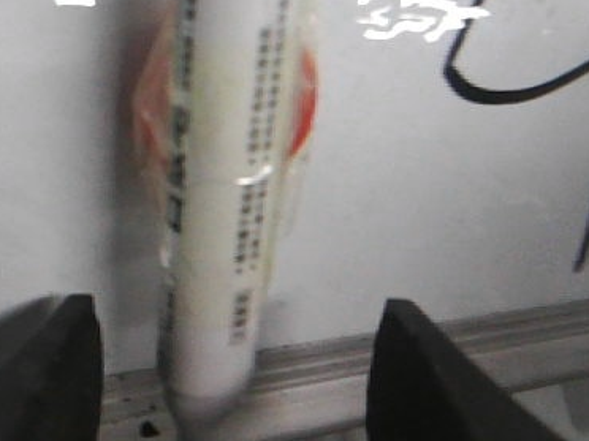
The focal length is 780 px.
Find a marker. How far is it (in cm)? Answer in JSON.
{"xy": [236, 48], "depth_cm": 9.8}
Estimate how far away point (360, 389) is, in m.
0.165
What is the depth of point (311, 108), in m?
0.132
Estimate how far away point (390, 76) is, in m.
0.144
